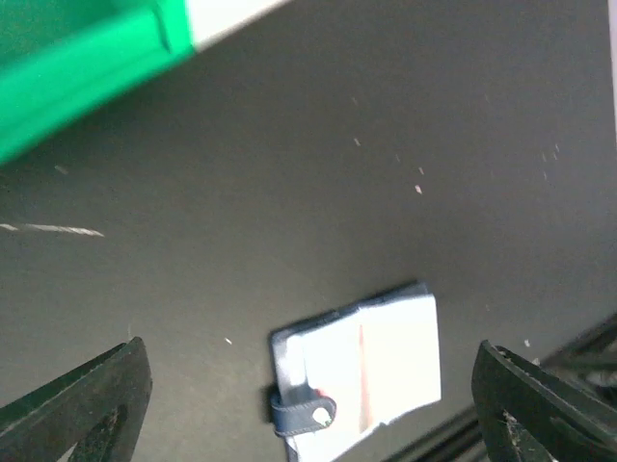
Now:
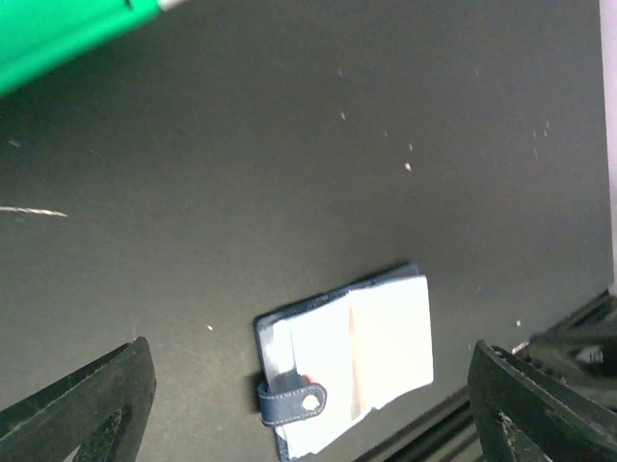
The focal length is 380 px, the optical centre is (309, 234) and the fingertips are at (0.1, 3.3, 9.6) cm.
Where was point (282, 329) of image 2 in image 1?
[295, 344]
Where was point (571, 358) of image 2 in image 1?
[582, 379]
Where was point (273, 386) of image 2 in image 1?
[285, 398]
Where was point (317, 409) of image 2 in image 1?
[327, 422]
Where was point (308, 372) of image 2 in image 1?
[319, 385]
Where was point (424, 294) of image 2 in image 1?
[432, 312]
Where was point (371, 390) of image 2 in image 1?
[380, 405]
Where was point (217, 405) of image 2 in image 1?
[232, 415]
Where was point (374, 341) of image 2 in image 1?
[383, 357]
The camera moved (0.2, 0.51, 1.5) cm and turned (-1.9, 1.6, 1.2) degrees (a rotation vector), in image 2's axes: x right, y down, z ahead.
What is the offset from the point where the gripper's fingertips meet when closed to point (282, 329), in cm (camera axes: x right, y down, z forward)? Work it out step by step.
In image 1: (295, 344)
Lens distortion: small
Corrected for the turn = (295, 344) rotated by (1.9, -1.6, -1.2) degrees = (287, 331)
Shift in x = 287 - 282 = 5 px, too small to triangulate
Depth: about 24.9 cm
Right of the camera = (x - centre x) * depth / focal length = (282 - 309) * 24.9 / 380 = -1.8 cm
Down from the camera = (y - centre y) * depth / focal length = (329 - 234) * 24.9 / 380 = 6.2 cm
Offset = (right, down, depth) - fingertips = (-1.8, 6.2, 24.9) - (0.1, 3.3, 9.6) = (-1.9, 2.9, 15.3) cm
Between the fingers? no
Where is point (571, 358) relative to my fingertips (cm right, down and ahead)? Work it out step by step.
In image 1: (582, 379)
Lens distortion: small
Corrected for the turn = (582, 379) rotated by (1.9, -1.6, -1.2) degrees = (566, 357)
Shift in x = 566 - 571 = -5 px, too small to triangulate
Depth: about 24.0 cm
Right of the camera: about 16.8 cm
Down from the camera: about 8.0 cm
Offset = (right, down, depth) - fingertips = (16.8, 8.0, 24.0) - (0.1, 3.3, 9.6) = (16.7, 4.7, 14.4) cm
Between the fingers? no
